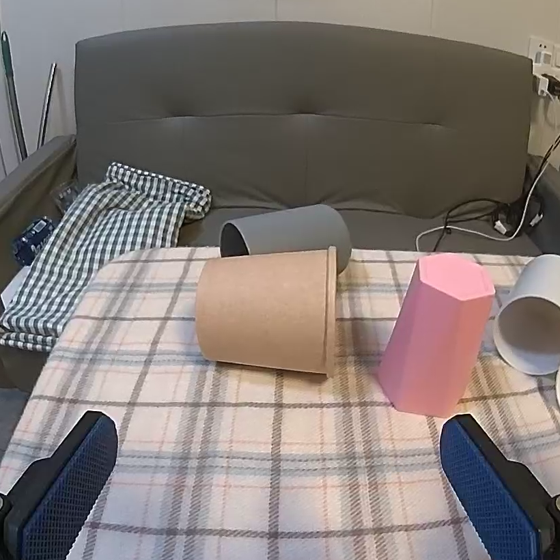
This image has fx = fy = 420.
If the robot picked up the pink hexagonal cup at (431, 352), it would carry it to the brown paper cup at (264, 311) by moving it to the left in the frame.
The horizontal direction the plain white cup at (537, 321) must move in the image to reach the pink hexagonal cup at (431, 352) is left.
